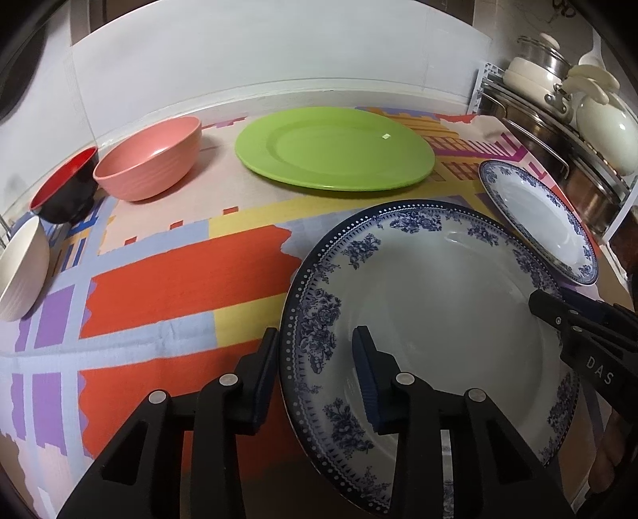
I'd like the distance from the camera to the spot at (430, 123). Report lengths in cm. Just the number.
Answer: 33.1
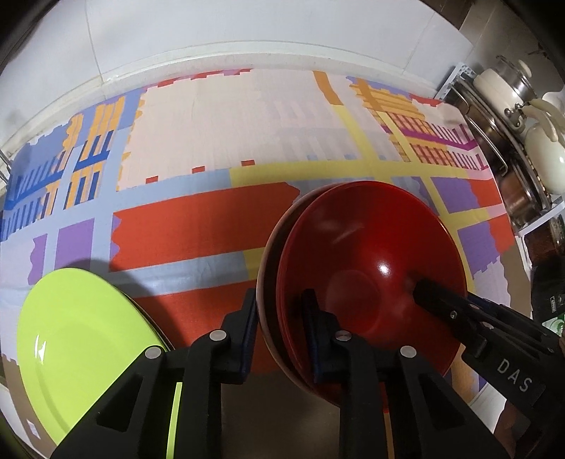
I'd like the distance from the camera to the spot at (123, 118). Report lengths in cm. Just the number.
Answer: 20.4
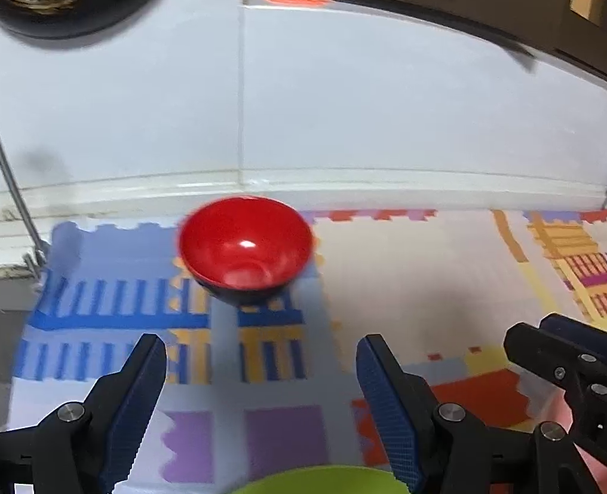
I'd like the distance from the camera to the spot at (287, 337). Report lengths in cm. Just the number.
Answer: 31.6
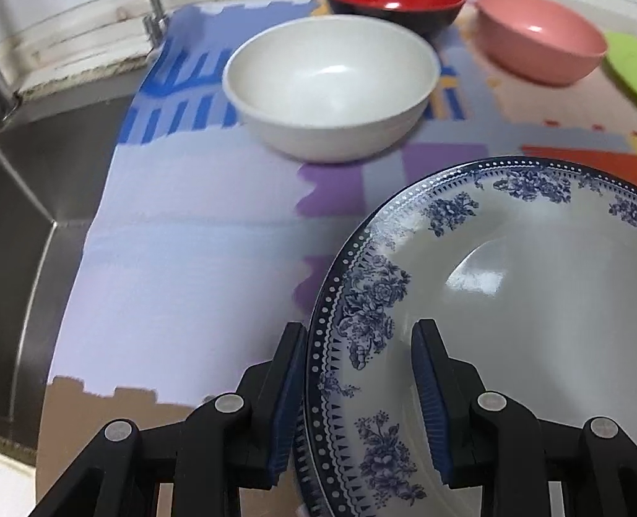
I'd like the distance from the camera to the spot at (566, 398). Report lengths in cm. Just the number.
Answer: 11.4
